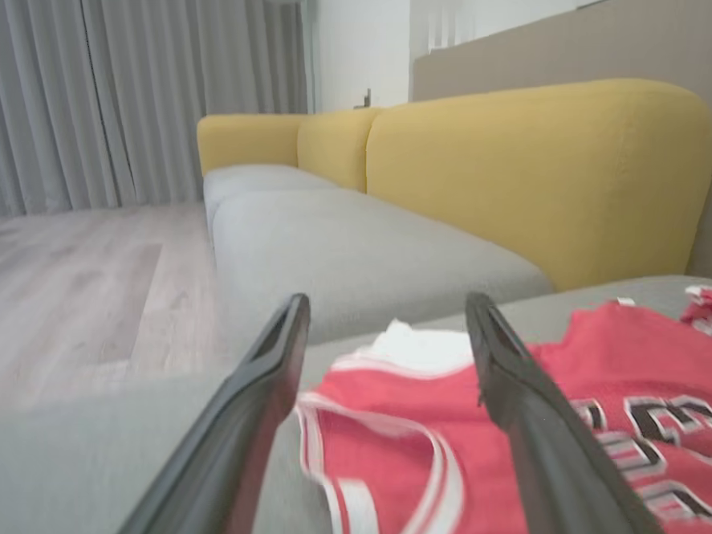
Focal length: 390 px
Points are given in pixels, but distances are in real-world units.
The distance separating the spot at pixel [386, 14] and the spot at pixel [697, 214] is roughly 1754 millimetres.
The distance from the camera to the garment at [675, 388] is 261 millimetres.
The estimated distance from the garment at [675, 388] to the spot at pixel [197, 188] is 3601 millimetres.
